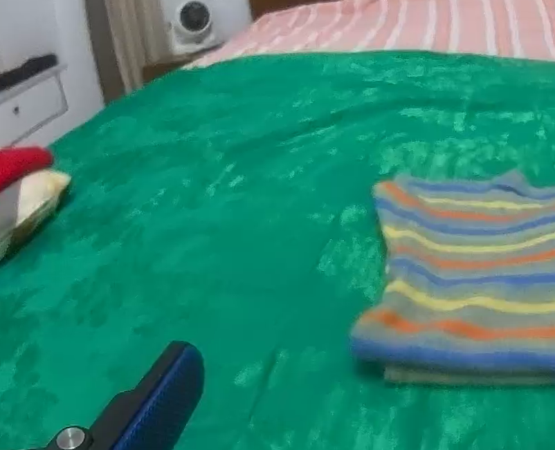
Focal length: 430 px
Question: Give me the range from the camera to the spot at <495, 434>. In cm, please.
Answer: approximately 20.9 cm

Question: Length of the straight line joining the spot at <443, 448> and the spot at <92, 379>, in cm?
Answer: approximately 26.0 cm

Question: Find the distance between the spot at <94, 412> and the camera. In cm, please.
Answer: approximately 27.7 cm

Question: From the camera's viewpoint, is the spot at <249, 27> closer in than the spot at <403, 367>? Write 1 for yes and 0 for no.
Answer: 0

